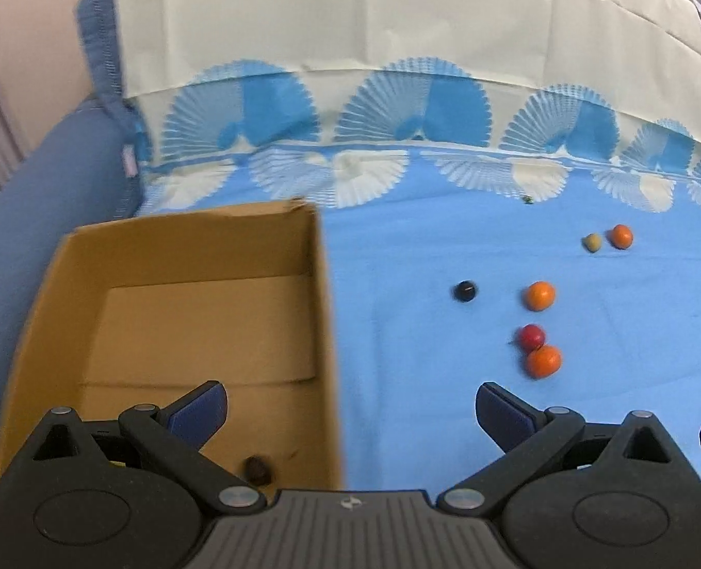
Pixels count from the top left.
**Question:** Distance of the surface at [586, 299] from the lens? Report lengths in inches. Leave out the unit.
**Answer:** 17.0

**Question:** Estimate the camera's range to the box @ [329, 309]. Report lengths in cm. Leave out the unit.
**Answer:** 28.3

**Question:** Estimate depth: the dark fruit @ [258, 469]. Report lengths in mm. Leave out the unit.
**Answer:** 276

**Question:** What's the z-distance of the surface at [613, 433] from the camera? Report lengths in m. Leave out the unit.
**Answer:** 0.075

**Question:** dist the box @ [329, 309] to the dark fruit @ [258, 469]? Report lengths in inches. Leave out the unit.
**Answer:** 5.6

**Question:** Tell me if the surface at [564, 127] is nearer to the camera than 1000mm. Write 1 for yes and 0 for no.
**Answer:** 1

